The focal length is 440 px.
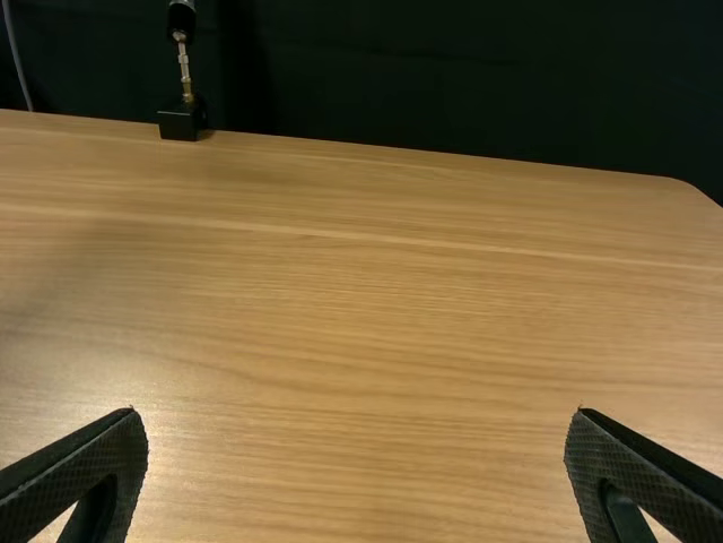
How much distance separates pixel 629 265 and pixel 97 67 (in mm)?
791

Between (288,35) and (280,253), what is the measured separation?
42.1cm

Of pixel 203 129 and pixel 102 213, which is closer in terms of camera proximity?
pixel 102 213

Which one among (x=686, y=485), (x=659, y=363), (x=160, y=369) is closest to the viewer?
(x=686, y=485)

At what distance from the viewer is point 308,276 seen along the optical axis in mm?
362

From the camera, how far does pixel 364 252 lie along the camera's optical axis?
39.7 centimetres

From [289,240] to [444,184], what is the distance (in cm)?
22.1

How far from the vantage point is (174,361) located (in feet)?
0.918

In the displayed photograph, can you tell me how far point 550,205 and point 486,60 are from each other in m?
0.269

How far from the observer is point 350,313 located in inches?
13.03

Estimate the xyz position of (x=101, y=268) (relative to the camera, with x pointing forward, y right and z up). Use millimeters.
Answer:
(345, -200, 4)

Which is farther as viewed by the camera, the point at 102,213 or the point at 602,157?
the point at 602,157

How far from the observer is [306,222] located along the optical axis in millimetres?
429

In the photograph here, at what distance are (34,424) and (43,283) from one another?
131 millimetres

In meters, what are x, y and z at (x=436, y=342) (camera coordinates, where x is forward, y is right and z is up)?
(0.316, 0.059, -0.049)

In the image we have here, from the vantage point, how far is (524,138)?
702 millimetres

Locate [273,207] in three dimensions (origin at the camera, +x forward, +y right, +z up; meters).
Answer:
(0.445, -0.081, 0.067)

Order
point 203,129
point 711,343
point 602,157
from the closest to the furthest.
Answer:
point 711,343
point 203,129
point 602,157

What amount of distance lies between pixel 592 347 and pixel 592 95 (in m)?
0.497

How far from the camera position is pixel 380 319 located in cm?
32.9

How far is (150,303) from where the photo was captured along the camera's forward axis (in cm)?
32.0

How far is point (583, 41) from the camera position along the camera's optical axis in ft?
2.022
